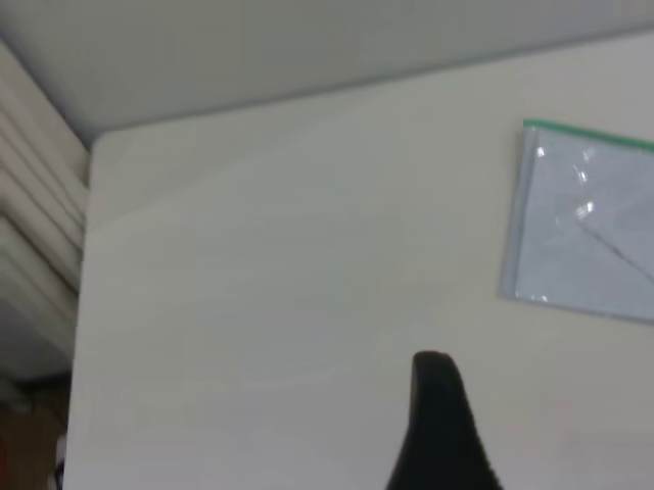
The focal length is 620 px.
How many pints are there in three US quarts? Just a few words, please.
Six US pints
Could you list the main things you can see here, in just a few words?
White table, clear bag, black gripper finger, pale curtain-like folds
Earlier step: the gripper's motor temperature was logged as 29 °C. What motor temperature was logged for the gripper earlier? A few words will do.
29 °C
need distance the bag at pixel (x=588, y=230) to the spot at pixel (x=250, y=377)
roughly 15.7 inches
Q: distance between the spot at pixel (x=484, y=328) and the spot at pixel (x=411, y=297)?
roughly 3.3 inches
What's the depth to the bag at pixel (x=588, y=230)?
roughly 27.3 inches
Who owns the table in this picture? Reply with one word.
Unknown
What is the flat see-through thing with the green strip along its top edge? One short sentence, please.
It looks like a clear plastic zip bag.
